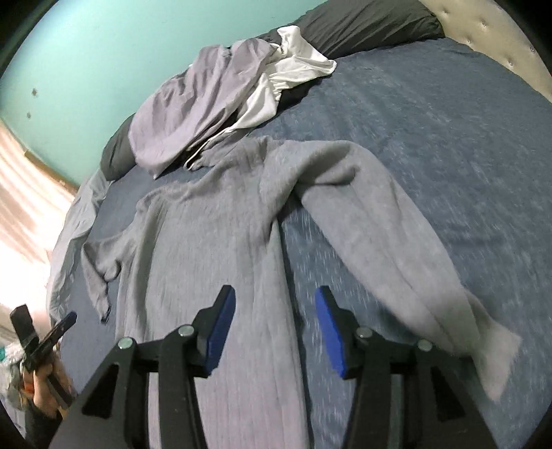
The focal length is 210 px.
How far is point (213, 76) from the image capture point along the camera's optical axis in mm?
465

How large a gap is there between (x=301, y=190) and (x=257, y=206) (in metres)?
0.067

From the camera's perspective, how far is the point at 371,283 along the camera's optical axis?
19.3cm

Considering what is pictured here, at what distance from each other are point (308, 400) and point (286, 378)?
3.6 cm

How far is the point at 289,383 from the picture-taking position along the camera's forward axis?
18.6 centimetres

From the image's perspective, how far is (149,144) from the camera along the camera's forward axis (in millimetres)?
582

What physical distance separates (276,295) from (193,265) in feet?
0.545

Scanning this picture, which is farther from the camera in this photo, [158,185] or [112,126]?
[112,126]

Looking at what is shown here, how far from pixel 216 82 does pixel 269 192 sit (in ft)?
1.381

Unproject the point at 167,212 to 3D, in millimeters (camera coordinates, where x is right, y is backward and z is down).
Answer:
(-258, -455, -53)

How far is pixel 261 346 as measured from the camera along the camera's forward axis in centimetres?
21.8

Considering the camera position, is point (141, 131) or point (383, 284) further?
point (141, 131)

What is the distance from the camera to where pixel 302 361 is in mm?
199

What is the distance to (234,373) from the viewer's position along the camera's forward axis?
8.35 inches

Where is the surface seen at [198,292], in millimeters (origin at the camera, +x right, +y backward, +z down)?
(-118, -299, 87)

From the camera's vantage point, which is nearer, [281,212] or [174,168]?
[281,212]

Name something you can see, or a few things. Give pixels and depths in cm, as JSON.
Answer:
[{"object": "bedspread", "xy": [431, 138], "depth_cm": 24.1}]

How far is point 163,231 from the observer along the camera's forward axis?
42.8 centimetres
